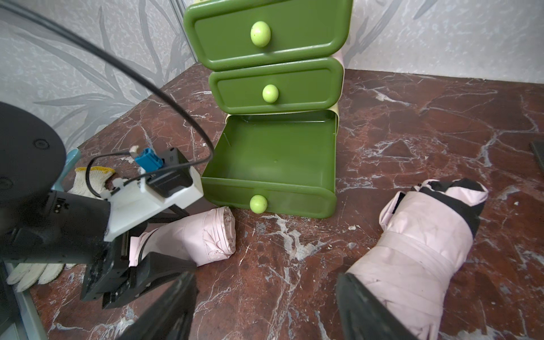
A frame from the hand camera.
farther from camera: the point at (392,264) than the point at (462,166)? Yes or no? No
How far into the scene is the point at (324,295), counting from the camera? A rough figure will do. Somewhere near 22 cm.
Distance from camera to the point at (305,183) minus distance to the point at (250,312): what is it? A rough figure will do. About 8 cm.
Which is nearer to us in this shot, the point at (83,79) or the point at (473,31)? Should be the point at (473,31).
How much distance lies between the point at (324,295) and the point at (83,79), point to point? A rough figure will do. It comes to 78 cm.
